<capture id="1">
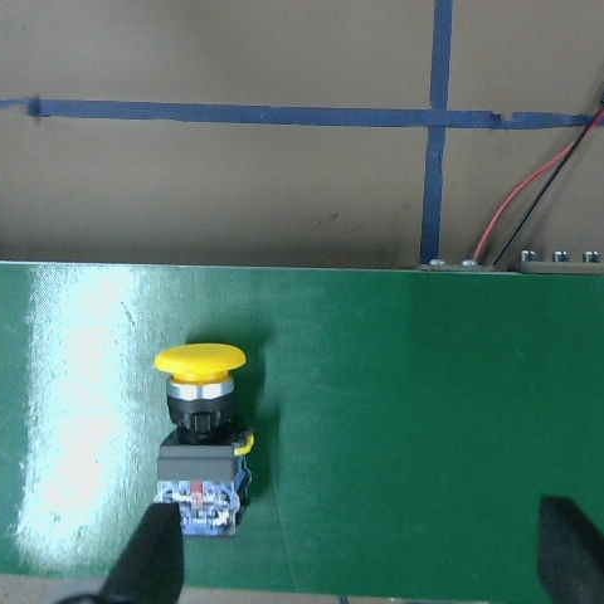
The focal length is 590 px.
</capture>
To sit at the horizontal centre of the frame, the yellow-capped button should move right.
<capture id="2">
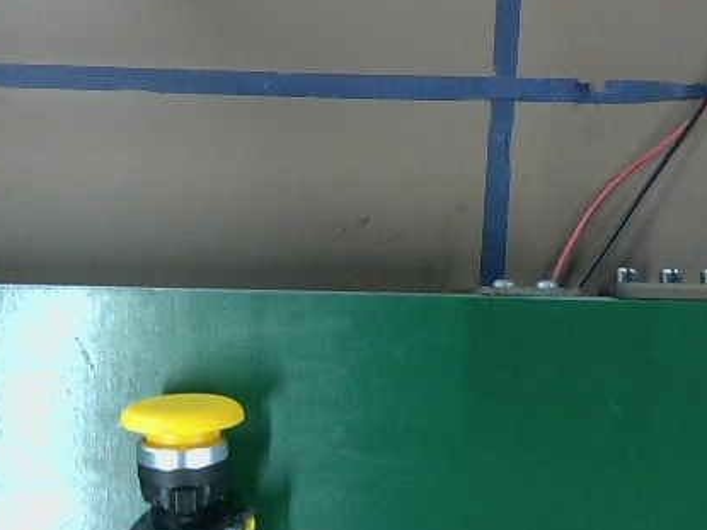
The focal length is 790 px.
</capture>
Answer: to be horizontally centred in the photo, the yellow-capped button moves right.
